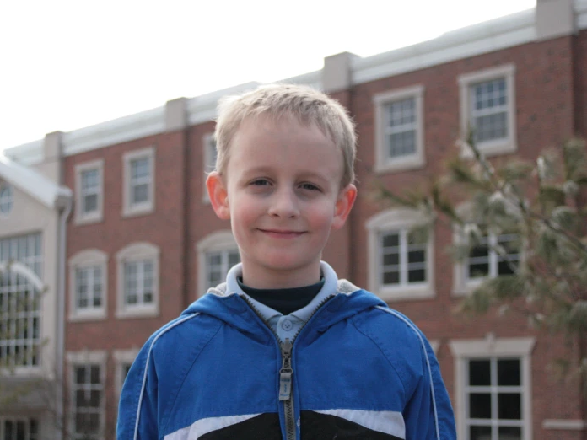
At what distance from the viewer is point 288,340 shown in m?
2.27

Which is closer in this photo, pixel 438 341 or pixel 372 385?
pixel 372 385

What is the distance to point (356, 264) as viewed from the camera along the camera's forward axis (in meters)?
21.0

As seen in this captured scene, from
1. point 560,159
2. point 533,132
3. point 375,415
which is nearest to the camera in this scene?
point 375,415

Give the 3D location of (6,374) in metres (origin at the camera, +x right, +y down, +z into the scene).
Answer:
(-10.43, 5.62, 30.51)

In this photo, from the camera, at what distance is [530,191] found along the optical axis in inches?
705

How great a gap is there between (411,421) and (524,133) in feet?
55.1

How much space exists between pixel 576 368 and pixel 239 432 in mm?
9503

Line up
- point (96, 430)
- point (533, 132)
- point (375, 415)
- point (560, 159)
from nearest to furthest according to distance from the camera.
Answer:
1. point (375, 415)
2. point (560, 159)
3. point (533, 132)
4. point (96, 430)

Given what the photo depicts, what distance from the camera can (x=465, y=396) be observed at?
1883cm

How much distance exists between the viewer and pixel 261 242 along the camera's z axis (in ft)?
7.55

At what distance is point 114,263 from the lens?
2723cm

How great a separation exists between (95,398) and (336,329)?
2628 cm

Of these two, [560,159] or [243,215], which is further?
[560,159]

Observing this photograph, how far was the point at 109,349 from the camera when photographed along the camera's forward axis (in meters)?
26.9

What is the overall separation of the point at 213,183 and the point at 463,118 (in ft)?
57.0

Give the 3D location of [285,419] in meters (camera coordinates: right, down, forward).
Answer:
(-0.02, 0.51, 2.16)

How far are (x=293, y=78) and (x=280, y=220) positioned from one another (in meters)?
20.4

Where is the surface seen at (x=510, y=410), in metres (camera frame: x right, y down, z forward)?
(4.66, 4.10, 18.15)

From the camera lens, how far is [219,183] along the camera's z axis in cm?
249

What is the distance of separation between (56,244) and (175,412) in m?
28.0

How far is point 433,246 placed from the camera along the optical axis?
19.5 m

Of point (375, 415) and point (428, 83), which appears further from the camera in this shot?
point (428, 83)
